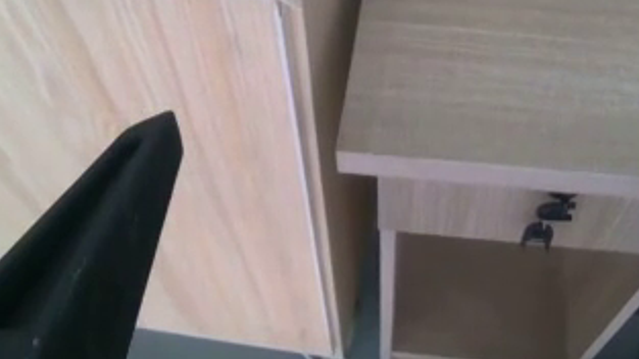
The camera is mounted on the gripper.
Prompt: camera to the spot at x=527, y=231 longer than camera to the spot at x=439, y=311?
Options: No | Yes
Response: No

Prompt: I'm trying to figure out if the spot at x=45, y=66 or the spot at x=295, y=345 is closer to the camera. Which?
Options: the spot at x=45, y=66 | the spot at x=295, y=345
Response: the spot at x=45, y=66

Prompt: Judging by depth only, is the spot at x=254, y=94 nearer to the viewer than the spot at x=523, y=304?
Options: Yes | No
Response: Yes

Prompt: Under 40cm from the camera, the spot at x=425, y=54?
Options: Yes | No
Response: No

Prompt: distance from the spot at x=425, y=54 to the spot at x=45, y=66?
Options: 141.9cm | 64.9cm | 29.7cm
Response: 29.7cm

